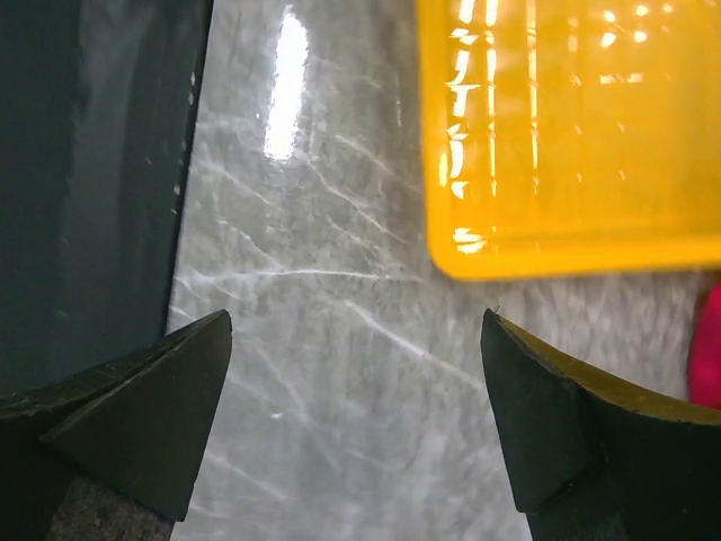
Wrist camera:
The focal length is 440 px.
Tell me if the yellow tray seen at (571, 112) is further right than the fingers.

Yes

Measure how far the pink cloth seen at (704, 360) is from the gripper's fingertips.

About 0.238 metres

How much more forward travel do the fingers need to be level with the yellow tray?

About 0.154 metres

